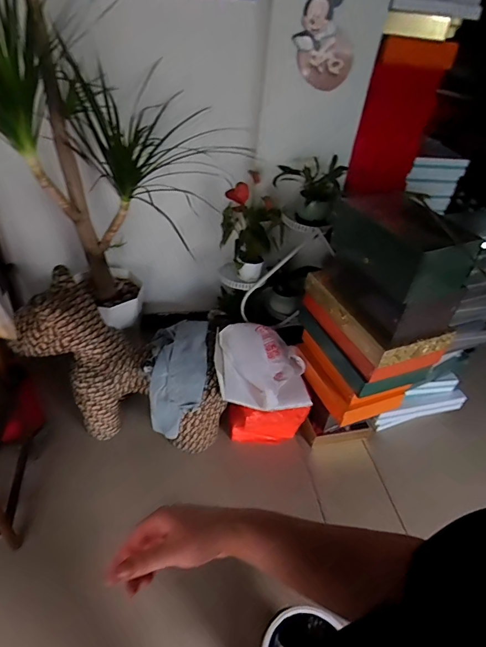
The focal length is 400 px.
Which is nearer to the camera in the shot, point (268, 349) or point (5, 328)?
point (5, 328)

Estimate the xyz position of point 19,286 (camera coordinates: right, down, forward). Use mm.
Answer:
(-1037, -171, 1870)

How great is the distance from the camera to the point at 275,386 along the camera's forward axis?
5.205 feet

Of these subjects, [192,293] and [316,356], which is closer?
[316,356]

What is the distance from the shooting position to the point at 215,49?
4.756 ft

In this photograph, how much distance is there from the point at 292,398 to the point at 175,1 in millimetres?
1513

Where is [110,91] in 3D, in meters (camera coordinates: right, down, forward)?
(-0.479, -0.839, 1.456)

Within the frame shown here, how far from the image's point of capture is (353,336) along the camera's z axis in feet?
4.711

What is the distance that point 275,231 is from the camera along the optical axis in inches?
66.41

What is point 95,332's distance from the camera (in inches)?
58.91

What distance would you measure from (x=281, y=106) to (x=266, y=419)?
1207mm

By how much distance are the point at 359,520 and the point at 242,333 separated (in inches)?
38.39

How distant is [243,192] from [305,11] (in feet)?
2.008

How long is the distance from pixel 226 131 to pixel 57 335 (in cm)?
101.4

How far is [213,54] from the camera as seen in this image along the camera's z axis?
145.5 centimetres

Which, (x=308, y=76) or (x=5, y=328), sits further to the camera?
(x=308, y=76)

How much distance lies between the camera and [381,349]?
1.332m

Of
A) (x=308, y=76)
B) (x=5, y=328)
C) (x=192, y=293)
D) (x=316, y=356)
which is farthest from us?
(x=192, y=293)

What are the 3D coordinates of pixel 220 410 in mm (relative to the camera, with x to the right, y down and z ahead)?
(-89, 338, 1559)

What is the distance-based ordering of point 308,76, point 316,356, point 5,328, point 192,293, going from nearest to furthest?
point 5,328, point 308,76, point 316,356, point 192,293

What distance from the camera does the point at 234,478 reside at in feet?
6.225

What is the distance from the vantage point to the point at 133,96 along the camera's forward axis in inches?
59.11

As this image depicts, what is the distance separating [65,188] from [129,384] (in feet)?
2.513
